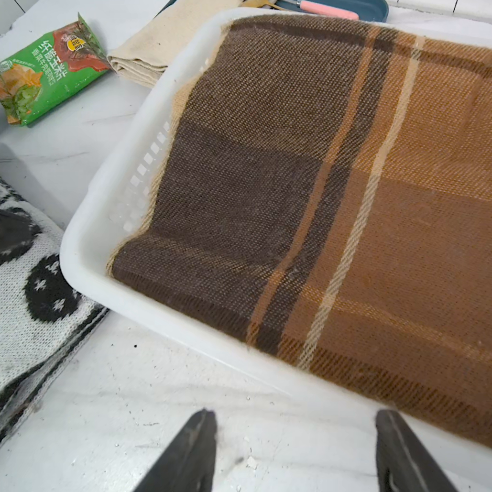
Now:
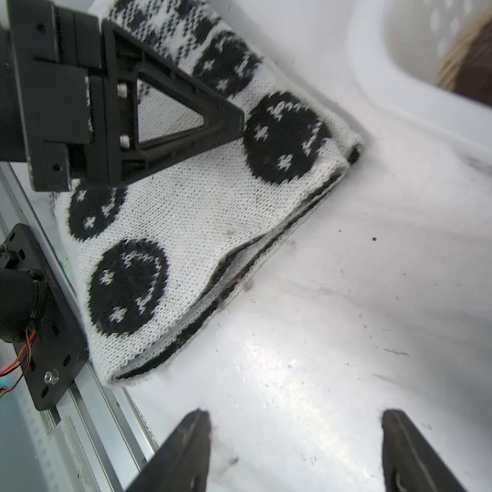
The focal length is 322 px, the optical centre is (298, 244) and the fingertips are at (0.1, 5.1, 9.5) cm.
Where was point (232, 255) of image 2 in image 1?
[13, 385]
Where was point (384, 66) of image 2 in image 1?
[81, 267]
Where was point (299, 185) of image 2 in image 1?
[70, 320]
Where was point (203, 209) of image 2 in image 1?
out of view
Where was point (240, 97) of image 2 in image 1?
[22, 259]
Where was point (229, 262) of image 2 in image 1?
[11, 392]
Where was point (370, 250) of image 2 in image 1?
[132, 354]
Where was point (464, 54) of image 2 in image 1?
[112, 261]
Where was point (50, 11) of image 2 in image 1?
out of view
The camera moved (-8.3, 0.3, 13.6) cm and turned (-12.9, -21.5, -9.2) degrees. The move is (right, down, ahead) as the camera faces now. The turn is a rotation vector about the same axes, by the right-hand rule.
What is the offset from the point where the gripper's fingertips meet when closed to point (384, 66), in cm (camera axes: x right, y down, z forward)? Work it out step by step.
Same point in image 1: (81, 267)
Lens distortion: small
With the camera's turn undone = (81, 267) rotated by (12.9, 21.5, 9.2) degrees = (229, 174)
Shift in x = 229 - 384 = -155 px
Pixels from centre = 229 - 298 = -69 px
Depth = (focal length · move right - pixels from centre · move ahead) / shift = (322 · (-8.3) - (-69) · 13.6) / (-155) = (-2672.6 - (-938.4)) / (-155) = -1734.2 / (-155) = 11.2 cm
Right of the camera ≈ 3.0 cm
Down from the camera ≈ -5.8 cm
Offset = (right, down, depth) - fingertips = (3.0, -5.8, 11.2) - (0.1, 5.1, 9.5) = (2.9, -10.9, 1.7) cm
Between the fingers? no
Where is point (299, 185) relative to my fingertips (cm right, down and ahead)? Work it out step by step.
Same point in image 1: (70, 320)
Lens distortion: small
With the camera's turn undone = (70, 320) rotated by (12.9, 21.5, 9.2) degrees = (219, 218)
Shift in x = 219 - 299 = -80 px
Pixels from centre = 219 - 298 = -79 px
Depth = (focal length · move right - pixels from centre · move ahead) / shift = (322 · (-8.3) - (-79) · 13.6) / (-80) = (-2672.6 - (-1074.4)) / (-80) = -1598.2 / (-80) = 20.0 cm
Right of the camera ≈ 0.0 cm
Down from the camera ≈ -3.4 cm
Offset = (right, down, depth) - fingertips = (0.0, -3.4, 20.0) - (0.1, 5.1, 9.5) = (-0.1, -8.5, 10.5) cm
Between the fingers? no
